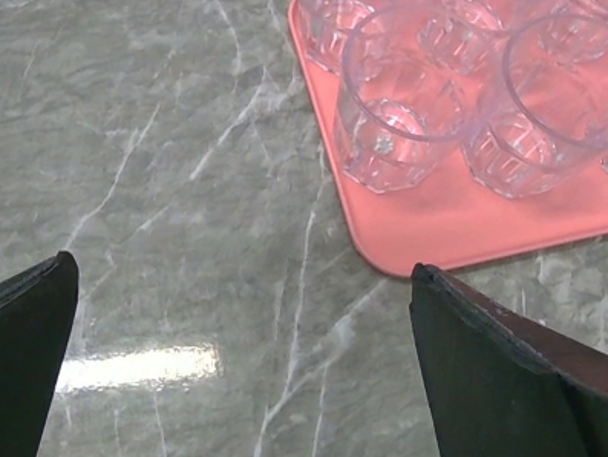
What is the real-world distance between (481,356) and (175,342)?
26.2cm

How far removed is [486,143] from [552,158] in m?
0.044

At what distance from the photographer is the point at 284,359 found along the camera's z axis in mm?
345

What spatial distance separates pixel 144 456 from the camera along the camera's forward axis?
31.9cm

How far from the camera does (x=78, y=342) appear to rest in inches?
13.13

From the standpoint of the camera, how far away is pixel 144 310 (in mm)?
344

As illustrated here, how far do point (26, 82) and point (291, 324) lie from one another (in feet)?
0.773

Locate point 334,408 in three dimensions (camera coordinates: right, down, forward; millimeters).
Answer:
(17, 100, 339)

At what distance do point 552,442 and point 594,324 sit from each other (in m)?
0.329

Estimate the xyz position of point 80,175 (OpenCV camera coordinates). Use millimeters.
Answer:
(-140, -33, 366)

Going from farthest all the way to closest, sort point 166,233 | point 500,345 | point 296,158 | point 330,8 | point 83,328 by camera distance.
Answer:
point 330,8, point 296,158, point 166,233, point 83,328, point 500,345

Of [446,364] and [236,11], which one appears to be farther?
[236,11]

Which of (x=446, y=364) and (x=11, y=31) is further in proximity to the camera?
(x=11, y=31)

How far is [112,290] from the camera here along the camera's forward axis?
345 mm

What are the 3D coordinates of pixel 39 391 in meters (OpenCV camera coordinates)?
(-0.056, 0.035, 0.125)

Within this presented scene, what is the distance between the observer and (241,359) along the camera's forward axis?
0.342 metres

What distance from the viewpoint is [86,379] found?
0.328 metres

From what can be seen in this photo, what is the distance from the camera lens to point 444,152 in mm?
353

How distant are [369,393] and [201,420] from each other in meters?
0.095

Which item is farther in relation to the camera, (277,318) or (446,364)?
(277,318)

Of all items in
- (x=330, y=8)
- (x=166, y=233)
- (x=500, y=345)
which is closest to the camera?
(x=500, y=345)

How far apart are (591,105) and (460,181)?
0.118 metres

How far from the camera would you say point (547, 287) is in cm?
37.8
